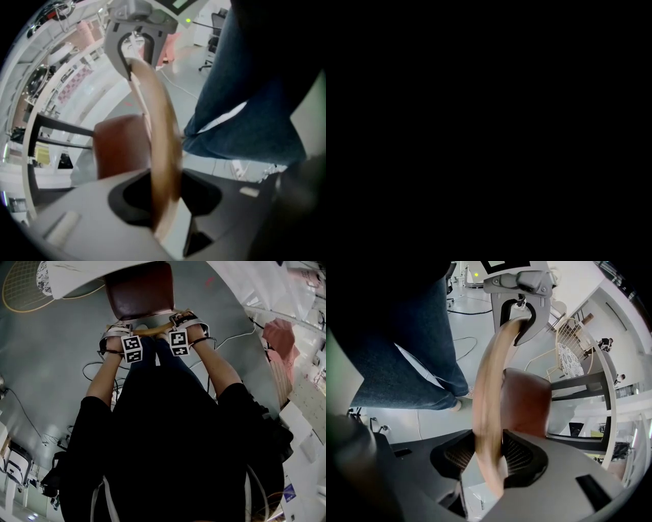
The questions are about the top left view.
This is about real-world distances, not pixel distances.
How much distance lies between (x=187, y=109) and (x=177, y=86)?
1.278 ft

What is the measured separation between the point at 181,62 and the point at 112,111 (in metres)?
1.460

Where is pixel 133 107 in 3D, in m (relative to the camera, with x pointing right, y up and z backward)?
(-0.362, 0.270, -0.861)

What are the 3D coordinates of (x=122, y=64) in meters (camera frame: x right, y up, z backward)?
(-0.068, 0.109, -0.096)

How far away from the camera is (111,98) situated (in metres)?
1.067

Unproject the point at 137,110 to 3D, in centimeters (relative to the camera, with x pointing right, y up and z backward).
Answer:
(-29.5, 22.4, -84.0)

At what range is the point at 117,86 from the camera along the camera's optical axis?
1.152m

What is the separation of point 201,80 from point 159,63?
31.63 inches

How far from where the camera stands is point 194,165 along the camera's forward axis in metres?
0.669

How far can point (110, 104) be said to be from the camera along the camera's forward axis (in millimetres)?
1031

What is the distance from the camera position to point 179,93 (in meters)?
0.915

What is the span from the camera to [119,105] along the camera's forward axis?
0.892 m

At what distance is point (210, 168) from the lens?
63.8 centimetres

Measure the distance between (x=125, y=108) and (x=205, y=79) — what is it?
123.3 centimetres

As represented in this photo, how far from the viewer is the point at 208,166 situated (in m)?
0.648

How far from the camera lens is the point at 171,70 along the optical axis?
107.6 cm
